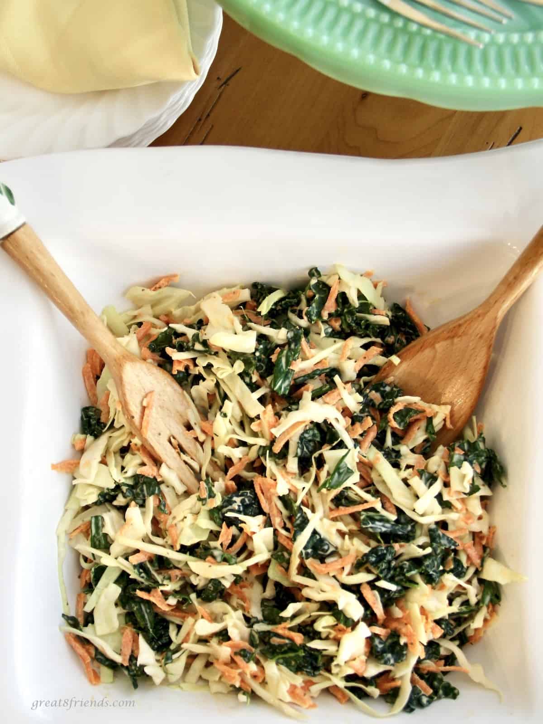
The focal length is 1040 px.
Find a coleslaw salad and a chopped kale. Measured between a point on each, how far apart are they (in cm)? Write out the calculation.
Coleslaw salad: at (281, 507), depth ~ 64.8 cm
Chopped kale: at (423, 698), depth ~ 62.9 cm
Offset across the image ~ 14.2 cm
Depth offset = 64.8 - 62.9 = 1.9 cm
Straight-line distance = sqrt(offset across the image**2 + depth offset**2) = sqrt(14.2**2 + 1.9**2) = 14.3 cm
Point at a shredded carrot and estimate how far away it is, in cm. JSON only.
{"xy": [83, 658], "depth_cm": 63.0}
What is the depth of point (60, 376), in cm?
66.6
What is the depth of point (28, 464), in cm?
62.1
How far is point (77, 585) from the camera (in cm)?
66.1
